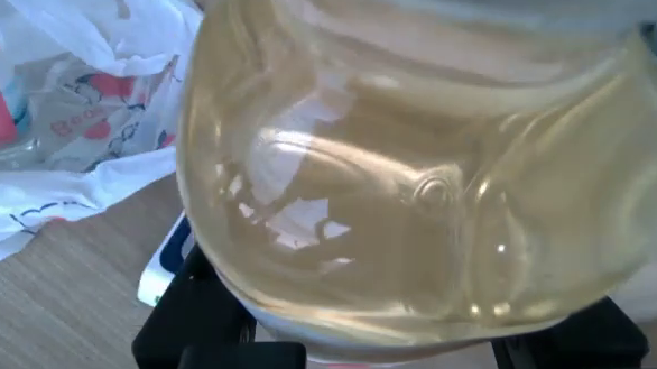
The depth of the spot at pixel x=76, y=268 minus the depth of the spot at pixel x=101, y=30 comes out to -67 millimetres.
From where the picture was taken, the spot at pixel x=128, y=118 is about 368 millimetres away.
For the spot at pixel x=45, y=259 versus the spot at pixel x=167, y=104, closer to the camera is the spot at pixel x=45, y=259.
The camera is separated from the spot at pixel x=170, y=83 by 352 millimetres.
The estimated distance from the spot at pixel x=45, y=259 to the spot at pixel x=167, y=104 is 166 millimetres.
